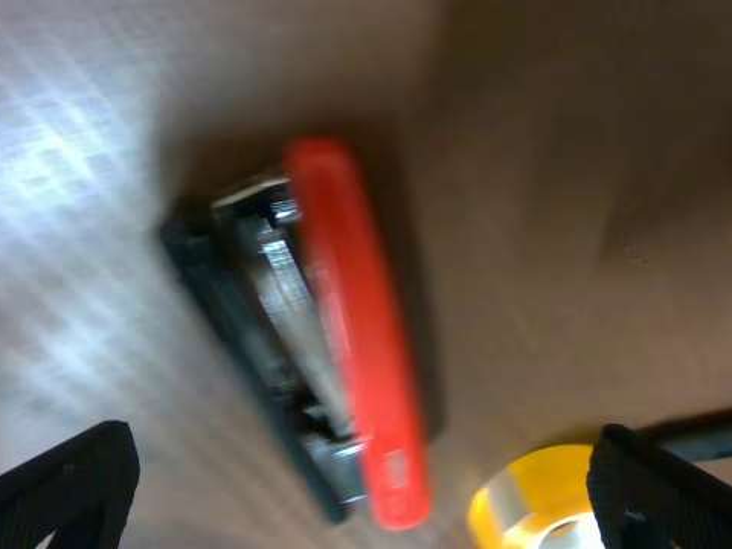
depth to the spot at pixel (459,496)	162 mm
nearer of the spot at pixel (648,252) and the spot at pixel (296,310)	the spot at pixel (296,310)
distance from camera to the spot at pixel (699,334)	149 mm
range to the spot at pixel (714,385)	161 mm
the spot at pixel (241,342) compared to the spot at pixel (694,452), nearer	the spot at pixel (241,342)
